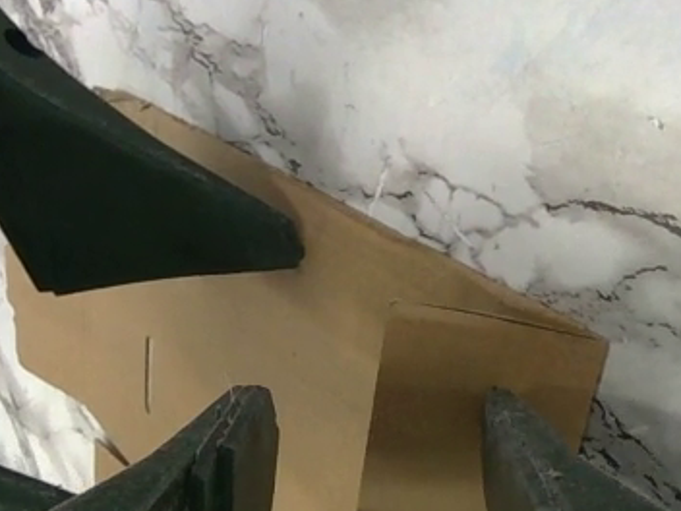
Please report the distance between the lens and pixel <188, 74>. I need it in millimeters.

about 251 mm

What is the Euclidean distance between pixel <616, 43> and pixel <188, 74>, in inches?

about 5.8 in

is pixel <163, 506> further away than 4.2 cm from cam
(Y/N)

Y

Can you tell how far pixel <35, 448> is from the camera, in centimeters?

about 43.4 cm

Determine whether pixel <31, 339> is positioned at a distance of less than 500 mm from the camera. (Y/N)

Y

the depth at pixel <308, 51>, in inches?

about 8.0 in

